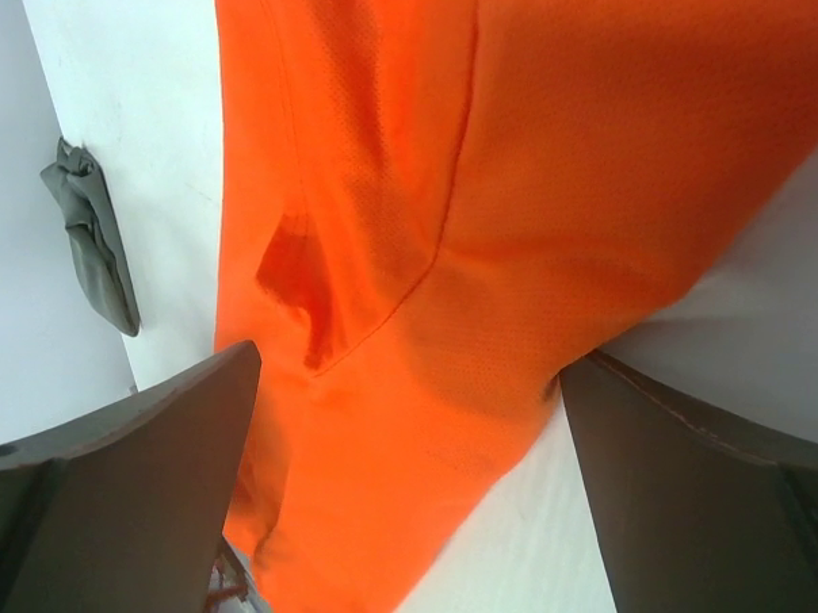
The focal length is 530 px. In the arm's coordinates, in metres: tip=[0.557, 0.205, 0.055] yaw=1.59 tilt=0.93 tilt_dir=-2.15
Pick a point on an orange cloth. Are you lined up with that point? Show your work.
Orange cloth: at (488, 163)
Spot straight below the gripper: (445, 339)
Error right in the image: about 0.009 m
Error up in the image: about 0.052 m
Image right, in the arm's axes = (cos(yaw), sin(yaw)) = (cos(1.59), sin(1.59)) = (-0.019, 1.000)
Image up, in the arm's axes = (-sin(yaw), cos(yaw)) = (-1.000, -0.019)
Move = error right * image right + error up * image up = 0.009 * (-0.019, 1.000) + 0.052 * (-1.000, -0.019) = (-0.052, 0.008) m
Target = tip + move = (0.557, 0.205) + (-0.052, 0.008) = (0.505, 0.213) m
Length of the move = sqrt((-0.052)^2 + 0.008^2) = 0.053 m
Lined up (within 0.02 m)? 0.053 >= 0.02, so no
